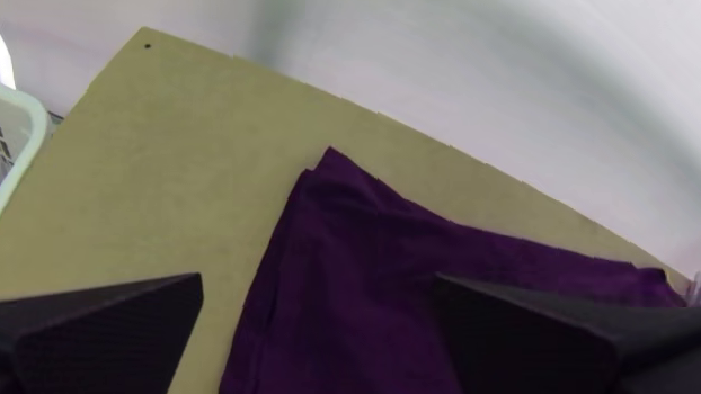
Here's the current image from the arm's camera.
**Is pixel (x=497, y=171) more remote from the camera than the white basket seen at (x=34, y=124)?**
yes

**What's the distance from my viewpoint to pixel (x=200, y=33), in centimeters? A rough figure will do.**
Roughly 45 cm.

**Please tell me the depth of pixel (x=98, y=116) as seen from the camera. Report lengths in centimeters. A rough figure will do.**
I'd say 29 cm.

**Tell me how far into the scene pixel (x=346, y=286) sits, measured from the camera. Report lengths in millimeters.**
Roughly 288 mm from the viewpoint.

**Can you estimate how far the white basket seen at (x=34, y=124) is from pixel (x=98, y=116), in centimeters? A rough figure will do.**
Around 7 cm, point to point.

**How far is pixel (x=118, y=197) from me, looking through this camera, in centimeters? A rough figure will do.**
Somewhere near 27 cm.

